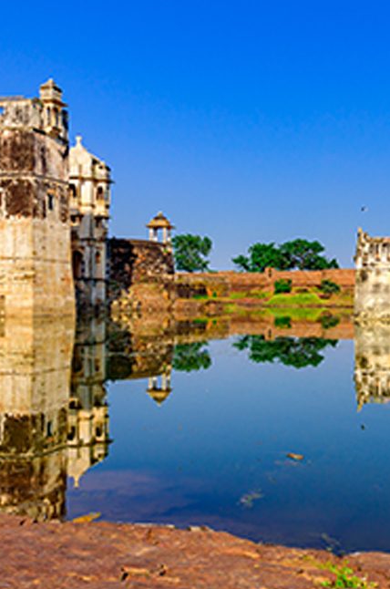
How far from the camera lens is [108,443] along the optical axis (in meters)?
10.1

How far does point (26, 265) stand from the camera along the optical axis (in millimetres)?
29006

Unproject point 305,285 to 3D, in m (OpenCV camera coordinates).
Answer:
(9.77, -0.77, 59.63)

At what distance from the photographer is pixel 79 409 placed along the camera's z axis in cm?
1228

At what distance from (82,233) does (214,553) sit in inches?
1509

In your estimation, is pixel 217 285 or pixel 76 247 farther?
pixel 217 285

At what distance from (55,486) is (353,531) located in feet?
11.3

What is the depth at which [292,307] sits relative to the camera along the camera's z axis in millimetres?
55288

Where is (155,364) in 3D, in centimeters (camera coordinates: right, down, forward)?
(-114, 199, 1933)

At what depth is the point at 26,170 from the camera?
29.3 meters

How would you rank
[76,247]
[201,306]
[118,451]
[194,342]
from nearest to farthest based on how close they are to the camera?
[118,451]
[194,342]
[76,247]
[201,306]

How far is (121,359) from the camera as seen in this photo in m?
20.2

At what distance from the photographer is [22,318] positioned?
94.9 ft

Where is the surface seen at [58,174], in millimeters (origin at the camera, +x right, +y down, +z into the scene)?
(-6456, -5676, 31626)

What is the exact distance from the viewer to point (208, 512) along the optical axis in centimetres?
704

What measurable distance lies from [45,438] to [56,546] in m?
5.01

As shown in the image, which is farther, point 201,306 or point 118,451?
point 201,306

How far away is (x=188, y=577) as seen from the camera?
473 cm

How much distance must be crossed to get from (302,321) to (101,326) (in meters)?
15.4

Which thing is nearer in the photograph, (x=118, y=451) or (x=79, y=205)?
(x=118, y=451)

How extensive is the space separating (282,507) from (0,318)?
23.6 metres

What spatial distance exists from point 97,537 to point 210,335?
24083 millimetres

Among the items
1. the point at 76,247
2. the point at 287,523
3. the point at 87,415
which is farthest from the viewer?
the point at 76,247
